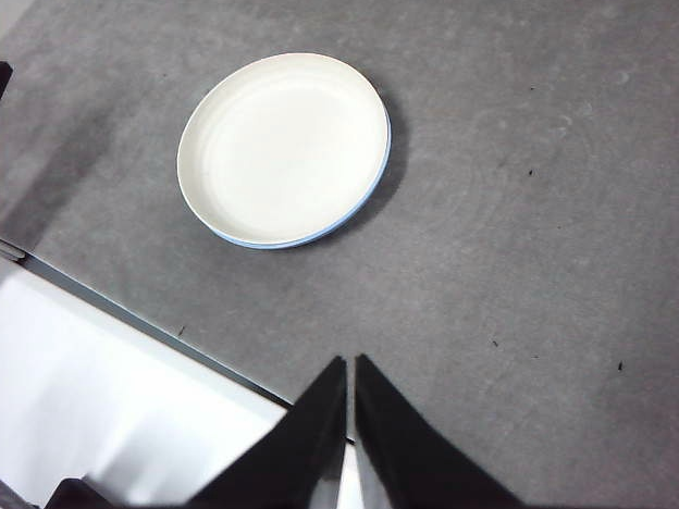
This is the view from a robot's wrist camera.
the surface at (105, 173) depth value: 21.6in
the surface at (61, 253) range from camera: 20.4in
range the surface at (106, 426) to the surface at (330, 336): 8.2in
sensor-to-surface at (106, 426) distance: 16.7in
